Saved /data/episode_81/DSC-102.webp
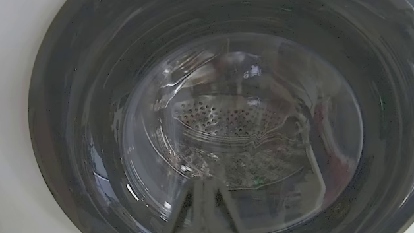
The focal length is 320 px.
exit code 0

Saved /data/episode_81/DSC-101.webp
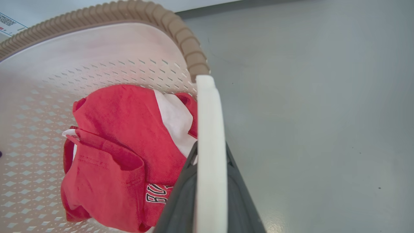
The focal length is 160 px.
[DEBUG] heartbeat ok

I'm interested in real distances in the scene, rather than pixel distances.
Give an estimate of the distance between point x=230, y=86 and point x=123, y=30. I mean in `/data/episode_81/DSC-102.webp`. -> 138 mm
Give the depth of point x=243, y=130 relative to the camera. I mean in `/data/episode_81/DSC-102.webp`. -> 414 mm
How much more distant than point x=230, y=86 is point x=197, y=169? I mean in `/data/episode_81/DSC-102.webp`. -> 68 mm
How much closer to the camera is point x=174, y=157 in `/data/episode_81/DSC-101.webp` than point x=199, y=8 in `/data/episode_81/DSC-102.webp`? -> 143 mm
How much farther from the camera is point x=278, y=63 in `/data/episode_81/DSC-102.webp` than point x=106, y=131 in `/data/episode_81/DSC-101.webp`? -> 174 mm
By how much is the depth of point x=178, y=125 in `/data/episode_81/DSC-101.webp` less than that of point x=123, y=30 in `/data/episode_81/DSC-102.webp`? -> 145 mm
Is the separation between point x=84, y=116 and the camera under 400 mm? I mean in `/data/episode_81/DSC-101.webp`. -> yes
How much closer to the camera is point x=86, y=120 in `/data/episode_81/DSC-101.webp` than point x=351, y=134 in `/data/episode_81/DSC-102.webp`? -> 194 mm
